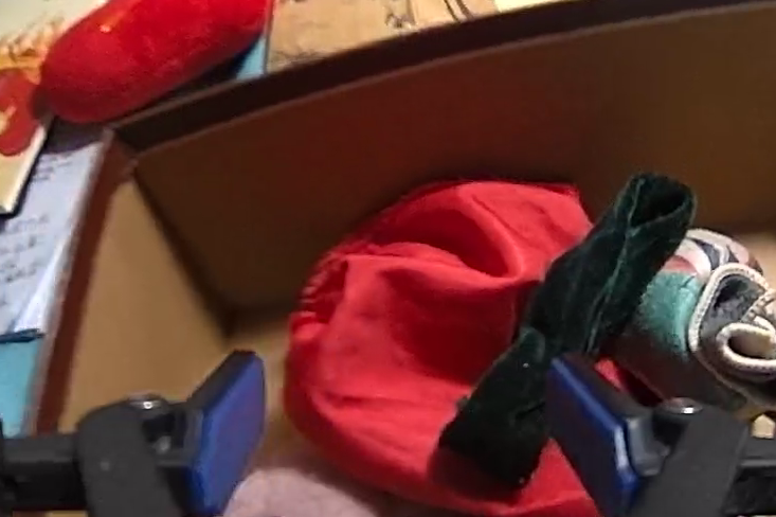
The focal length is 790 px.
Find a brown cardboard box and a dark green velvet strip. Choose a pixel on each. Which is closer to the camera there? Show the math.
Brown cardboard box: at (589, 99), depth ≈ 25.4 cm
Dark green velvet strip: at (589, 310), depth ≈ 21.7 cm
Comparison: 21.7 < 25.4
Closer: dark green velvet strip
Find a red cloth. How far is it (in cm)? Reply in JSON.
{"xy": [419, 310], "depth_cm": 21.8}
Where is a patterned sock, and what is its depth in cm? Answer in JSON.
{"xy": [737, 321], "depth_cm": 20.3}
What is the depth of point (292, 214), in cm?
27.9
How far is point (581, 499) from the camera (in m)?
0.189
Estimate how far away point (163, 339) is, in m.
0.256
